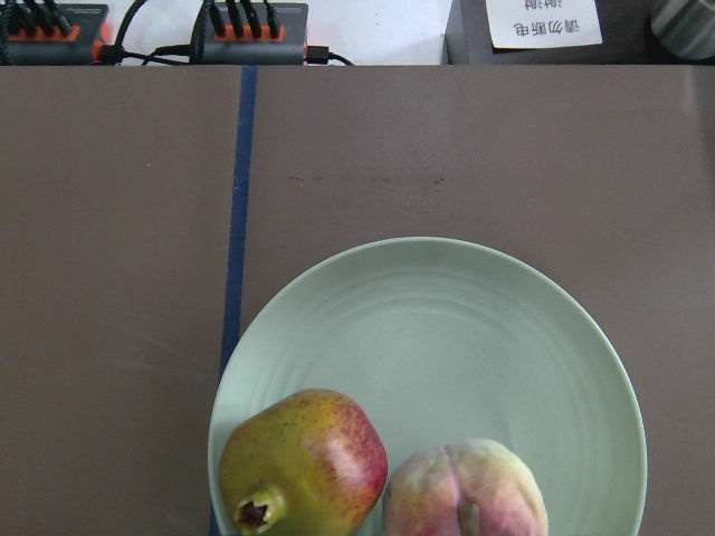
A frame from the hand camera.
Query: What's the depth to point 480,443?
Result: Depth: 0.240 meters.
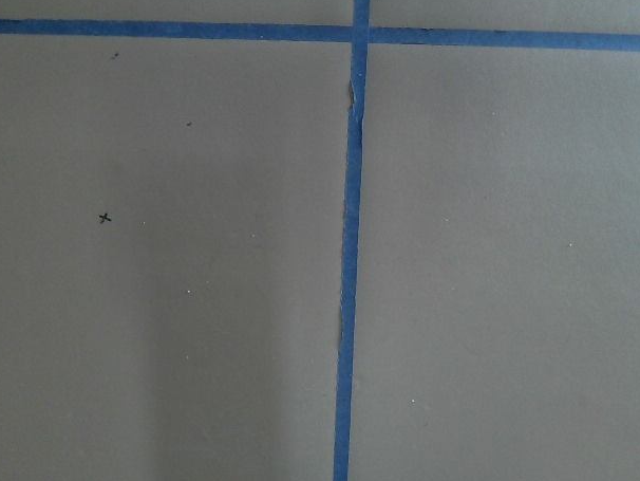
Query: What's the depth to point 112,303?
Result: Depth: 0.335 meters.
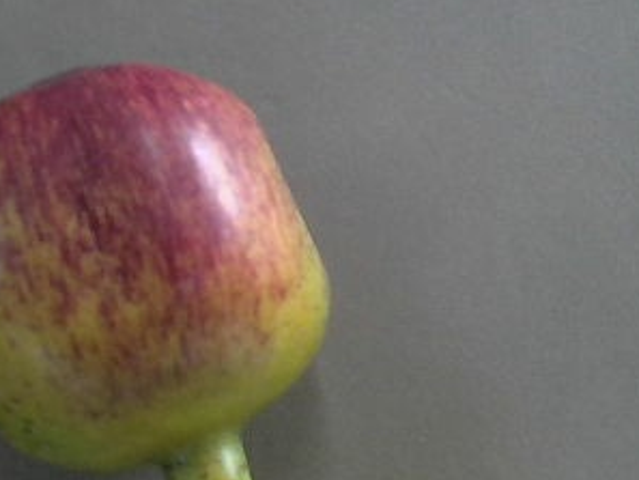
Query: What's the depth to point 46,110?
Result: Depth: 0.170 meters.
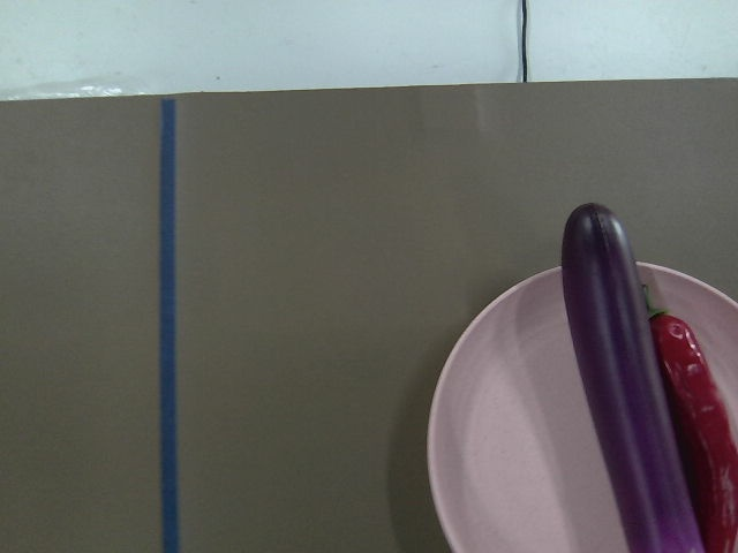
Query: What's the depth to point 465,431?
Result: Depth: 0.317 meters.
